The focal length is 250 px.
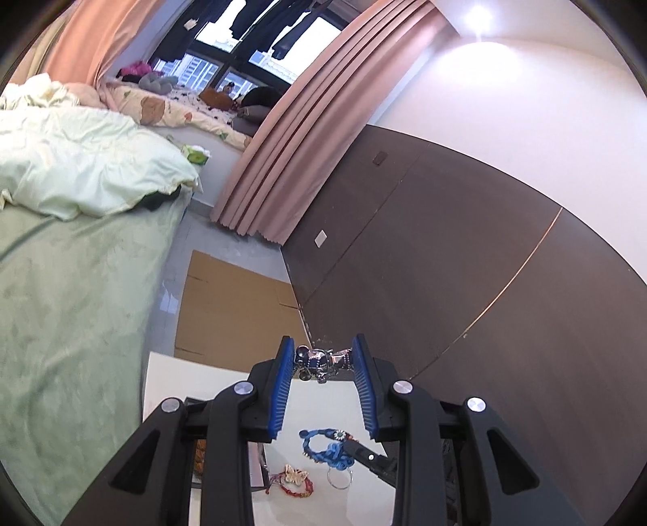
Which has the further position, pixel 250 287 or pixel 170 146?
pixel 250 287

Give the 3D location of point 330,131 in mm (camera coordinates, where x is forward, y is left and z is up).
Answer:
(1435, -50, 954)

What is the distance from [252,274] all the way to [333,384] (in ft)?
3.556

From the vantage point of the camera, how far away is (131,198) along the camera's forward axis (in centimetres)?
48.3

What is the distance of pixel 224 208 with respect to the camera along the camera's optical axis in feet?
5.076

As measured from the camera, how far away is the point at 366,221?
1246 mm

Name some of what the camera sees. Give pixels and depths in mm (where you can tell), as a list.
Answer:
- butterfly charm (293, 480): 284 mm
- green bed (73, 283)
- small silver ring (340, 478)
- white table (324, 405): 453 mm
- dark wall panel (445, 263): 834 mm
- blue bracelet (324, 445)

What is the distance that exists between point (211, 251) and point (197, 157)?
57.2cm

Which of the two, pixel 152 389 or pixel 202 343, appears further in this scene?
pixel 202 343

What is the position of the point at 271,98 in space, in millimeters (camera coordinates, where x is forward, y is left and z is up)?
(1458, 382, 1318)

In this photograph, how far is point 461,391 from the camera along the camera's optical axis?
634mm

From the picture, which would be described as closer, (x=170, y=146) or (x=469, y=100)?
(x=170, y=146)

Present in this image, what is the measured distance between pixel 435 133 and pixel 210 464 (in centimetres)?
143.9

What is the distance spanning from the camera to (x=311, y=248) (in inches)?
62.43

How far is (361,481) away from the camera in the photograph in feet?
1.094

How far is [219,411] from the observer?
0.202 feet

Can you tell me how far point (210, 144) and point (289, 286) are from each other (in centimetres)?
109.5

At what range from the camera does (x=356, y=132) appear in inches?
59.33
